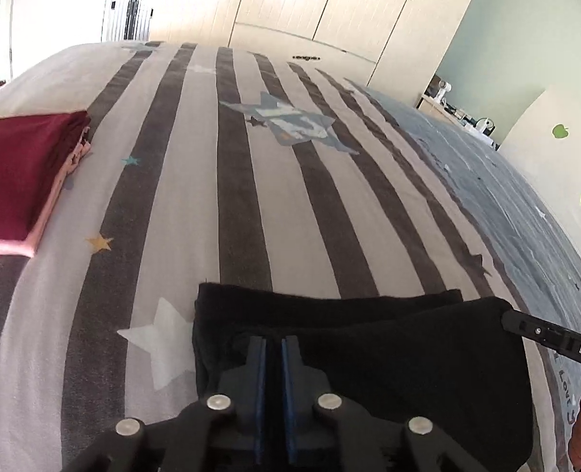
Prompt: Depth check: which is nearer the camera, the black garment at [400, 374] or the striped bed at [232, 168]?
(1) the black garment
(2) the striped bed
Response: 1

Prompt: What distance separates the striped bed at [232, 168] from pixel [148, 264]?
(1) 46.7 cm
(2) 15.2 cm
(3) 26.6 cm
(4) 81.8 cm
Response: 2

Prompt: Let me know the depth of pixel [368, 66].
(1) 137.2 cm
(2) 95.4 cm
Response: 1

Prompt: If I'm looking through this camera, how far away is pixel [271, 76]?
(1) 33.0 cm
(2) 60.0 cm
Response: 2

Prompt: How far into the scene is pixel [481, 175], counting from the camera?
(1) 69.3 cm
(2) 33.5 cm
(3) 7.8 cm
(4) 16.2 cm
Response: 1

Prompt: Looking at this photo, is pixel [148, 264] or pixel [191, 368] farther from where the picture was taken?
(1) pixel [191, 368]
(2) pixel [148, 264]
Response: 2

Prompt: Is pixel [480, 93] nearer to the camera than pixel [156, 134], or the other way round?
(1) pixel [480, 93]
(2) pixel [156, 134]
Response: 2

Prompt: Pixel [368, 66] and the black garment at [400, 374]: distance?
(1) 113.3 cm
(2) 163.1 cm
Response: 2

